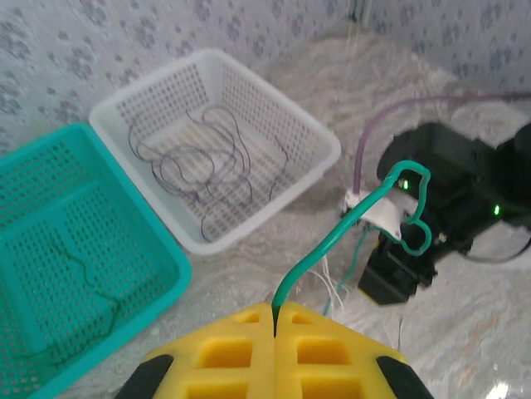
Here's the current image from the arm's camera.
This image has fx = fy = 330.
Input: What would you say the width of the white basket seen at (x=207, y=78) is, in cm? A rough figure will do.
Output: 26 centimetres
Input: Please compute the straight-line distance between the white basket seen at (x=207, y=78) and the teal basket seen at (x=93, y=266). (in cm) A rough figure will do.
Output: 39 centimetres
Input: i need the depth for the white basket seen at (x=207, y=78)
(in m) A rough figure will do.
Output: 0.62 metres
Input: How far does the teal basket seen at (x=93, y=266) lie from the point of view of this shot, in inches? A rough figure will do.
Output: 19 inches
